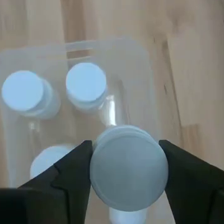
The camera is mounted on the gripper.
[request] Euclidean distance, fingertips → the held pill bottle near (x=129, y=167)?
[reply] approx. 0.8 in
